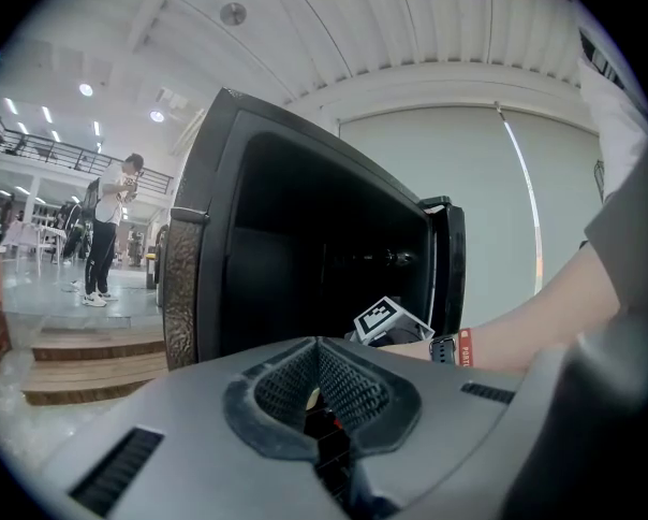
Where in the image do you see the black cabinet, and how far from the camera (in inches)? -> (188, 275), 3 in
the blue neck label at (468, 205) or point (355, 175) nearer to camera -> I don't see a blue neck label.
Depth order question: does point (448, 153) come after point (265, 138) going away from the camera? -> Yes
Could you estimate how far point (443, 133) is from the camera? No need to be exact. -> 47 in
